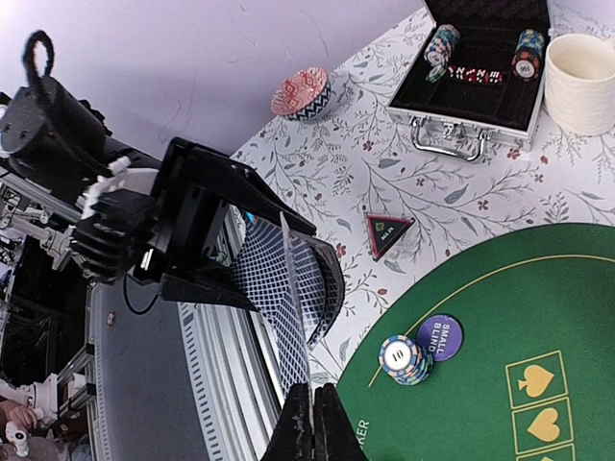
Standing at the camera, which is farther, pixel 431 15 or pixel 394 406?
pixel 431 15

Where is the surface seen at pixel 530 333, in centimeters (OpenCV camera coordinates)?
(20.7, 9.8, 24.7)

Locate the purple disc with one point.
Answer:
(440, 336)

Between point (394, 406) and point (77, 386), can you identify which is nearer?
point (394, 406)

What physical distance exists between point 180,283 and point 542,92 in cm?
43.3

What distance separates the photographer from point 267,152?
592 millimetres

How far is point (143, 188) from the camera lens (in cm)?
17.9

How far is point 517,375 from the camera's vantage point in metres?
0.24

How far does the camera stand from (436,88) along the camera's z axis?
413 mm

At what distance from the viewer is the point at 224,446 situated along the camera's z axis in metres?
0.37

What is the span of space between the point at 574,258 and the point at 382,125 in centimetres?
32.0

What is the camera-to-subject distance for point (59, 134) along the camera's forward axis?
0.15 metres

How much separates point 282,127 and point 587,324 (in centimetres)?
56.9

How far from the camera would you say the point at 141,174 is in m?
0.17

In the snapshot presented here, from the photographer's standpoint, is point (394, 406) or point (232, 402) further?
point (232, 402)

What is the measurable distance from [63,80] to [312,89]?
1.632ft

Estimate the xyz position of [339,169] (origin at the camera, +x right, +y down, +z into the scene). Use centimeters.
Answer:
(4.4, -8.6, 47.2)

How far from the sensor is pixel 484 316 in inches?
11.04
